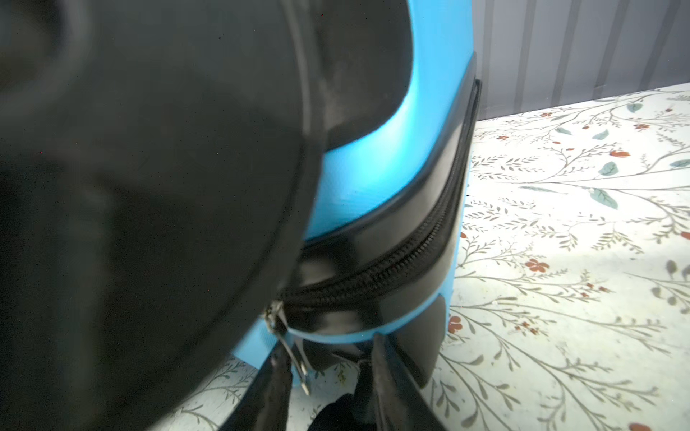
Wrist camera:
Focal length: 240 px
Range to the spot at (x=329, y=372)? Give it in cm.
18.5 centimetres
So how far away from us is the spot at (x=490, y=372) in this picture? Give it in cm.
15.7 centimetres
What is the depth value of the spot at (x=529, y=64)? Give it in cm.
41.8 centimetres
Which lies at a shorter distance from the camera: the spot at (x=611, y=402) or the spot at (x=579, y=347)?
the spot at (x=611, y=402)
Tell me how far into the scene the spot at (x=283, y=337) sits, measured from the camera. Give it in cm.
8.8 centimetres
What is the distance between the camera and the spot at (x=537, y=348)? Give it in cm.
15.9 centimetres
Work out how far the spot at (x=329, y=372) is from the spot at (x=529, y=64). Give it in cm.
54.6 centimetres
